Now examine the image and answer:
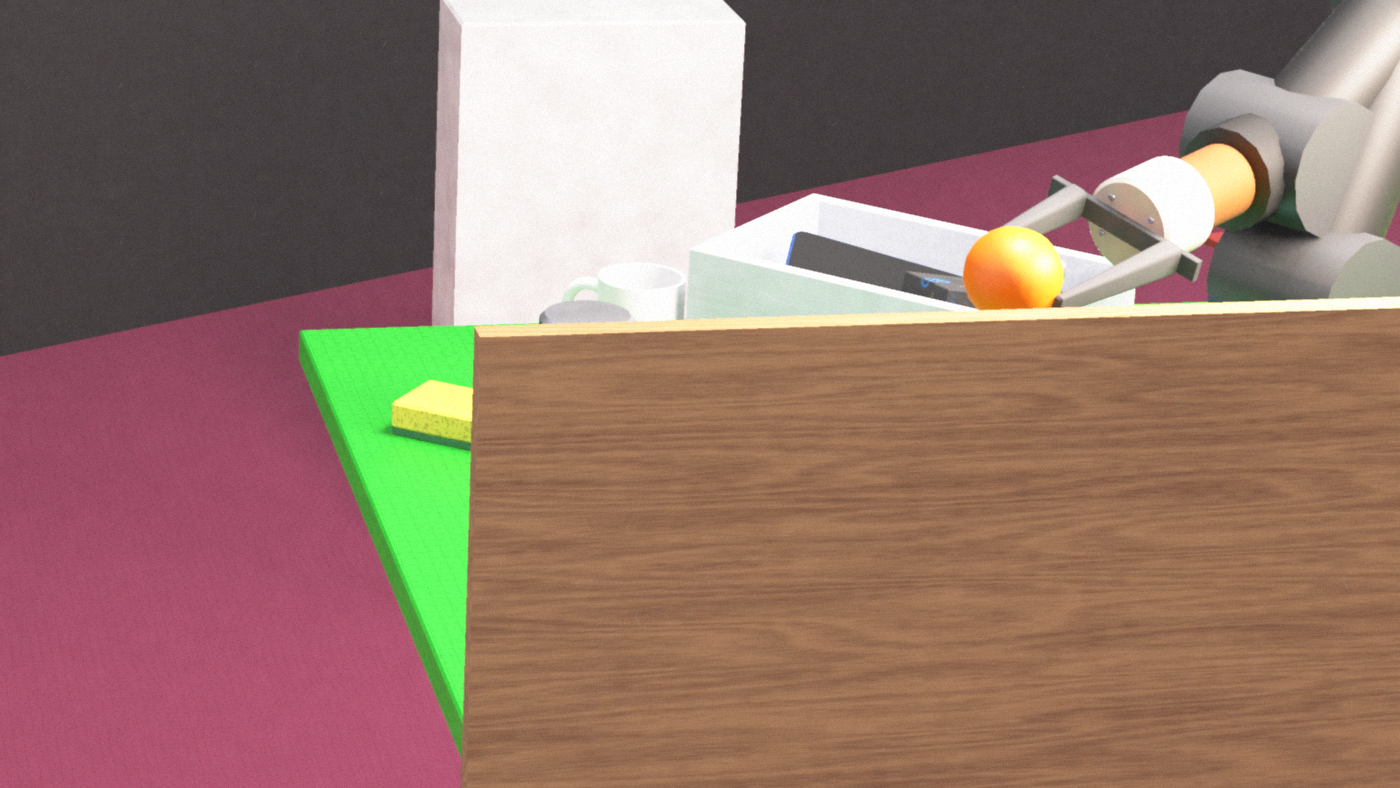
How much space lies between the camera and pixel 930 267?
2925 mm

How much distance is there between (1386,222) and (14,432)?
3167 mm

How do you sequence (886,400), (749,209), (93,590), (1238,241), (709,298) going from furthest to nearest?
(749,209)
(93,590)
(709,298)
(1238,241)
(886,400)

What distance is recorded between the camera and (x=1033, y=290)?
234.1 centimetres

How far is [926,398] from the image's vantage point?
87.48 inches

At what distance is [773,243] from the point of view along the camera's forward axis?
2960 millimetres

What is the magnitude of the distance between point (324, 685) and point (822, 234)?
5.674 ft

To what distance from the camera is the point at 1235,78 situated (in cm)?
259.2

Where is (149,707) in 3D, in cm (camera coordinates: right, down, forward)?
(-68.7, 39.1, 448.3)

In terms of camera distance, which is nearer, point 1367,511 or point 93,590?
point 1367,511

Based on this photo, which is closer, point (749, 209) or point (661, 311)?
point (661, 311)

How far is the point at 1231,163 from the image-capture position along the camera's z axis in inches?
98.85

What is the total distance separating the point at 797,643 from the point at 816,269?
0.674m

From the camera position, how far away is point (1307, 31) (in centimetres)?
762.3

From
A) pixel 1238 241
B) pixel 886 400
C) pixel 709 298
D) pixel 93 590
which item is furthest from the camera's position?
pixel 93 590

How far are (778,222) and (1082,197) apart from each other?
1.745 feet

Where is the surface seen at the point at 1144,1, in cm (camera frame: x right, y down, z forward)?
(89.6, -79.1, 724.5)

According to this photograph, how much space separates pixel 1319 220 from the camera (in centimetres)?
255.3

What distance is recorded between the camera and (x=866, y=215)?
2.993m

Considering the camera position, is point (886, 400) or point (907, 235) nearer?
point (886, 400)

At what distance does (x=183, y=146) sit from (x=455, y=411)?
10.225 ft

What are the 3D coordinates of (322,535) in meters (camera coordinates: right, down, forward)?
(-0.529, 0.198, 5.039)

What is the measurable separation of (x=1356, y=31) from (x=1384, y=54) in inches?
1.02
